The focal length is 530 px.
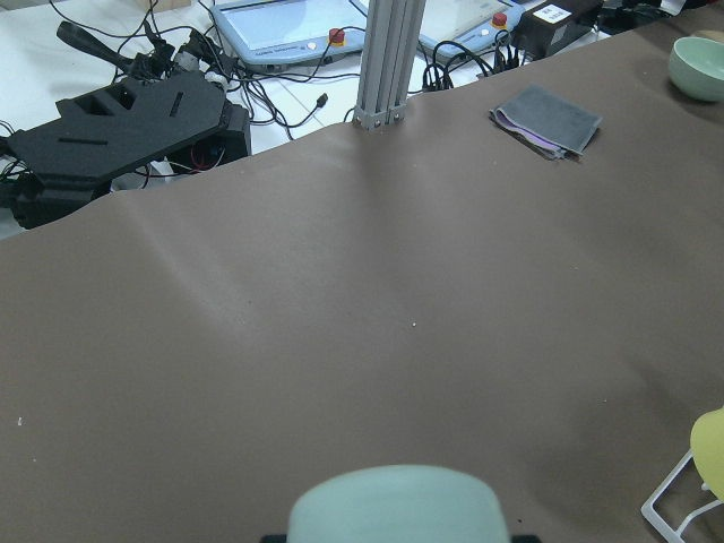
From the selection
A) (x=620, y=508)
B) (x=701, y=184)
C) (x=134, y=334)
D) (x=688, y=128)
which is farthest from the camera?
(x=688, y=128)

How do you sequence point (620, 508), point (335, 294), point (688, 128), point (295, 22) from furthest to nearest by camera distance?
point (295, 22)
point (688, 128)
point (335, 294)
point (620, 508)

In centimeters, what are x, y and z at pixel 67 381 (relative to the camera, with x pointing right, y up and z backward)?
(-24.5, -8.9, -43.6)

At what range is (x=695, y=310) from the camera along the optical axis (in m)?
0.567

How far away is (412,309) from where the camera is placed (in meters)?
0.524

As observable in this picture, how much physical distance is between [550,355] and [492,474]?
13.9 cm

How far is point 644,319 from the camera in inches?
21.70

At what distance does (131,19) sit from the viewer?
3.307ft

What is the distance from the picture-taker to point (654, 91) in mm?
855

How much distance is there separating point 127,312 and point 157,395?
0.092 m

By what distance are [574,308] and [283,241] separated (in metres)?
0.313

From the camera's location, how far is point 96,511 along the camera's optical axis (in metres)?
0.378

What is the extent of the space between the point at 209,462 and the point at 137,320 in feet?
0.498

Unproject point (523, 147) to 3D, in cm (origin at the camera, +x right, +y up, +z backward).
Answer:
(21.8, 17.2, -71.5)

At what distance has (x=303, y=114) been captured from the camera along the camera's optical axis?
0.880m

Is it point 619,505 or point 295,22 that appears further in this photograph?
point 295,22

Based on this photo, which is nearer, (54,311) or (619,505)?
(619,505)

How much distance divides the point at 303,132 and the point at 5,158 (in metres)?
0.417

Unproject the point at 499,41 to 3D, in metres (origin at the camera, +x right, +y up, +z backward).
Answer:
(0.277, 0.472, -1.063)

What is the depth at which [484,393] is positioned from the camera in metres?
0.475

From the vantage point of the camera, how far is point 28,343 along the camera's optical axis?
0.452 meters

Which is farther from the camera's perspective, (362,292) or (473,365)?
(362,292)

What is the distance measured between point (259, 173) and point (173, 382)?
275 mm
